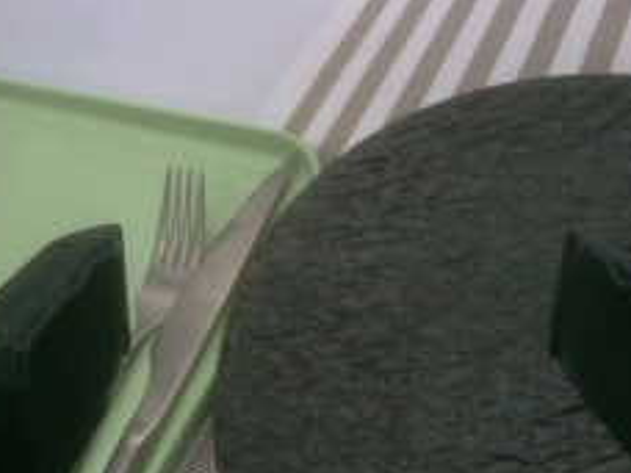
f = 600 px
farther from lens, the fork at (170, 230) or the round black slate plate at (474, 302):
The fork
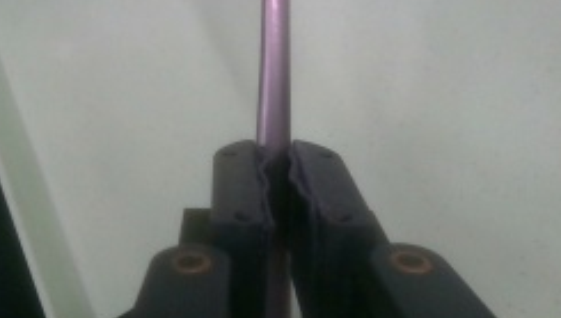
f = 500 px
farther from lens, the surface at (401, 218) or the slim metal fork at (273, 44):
The surface at (401, 218)
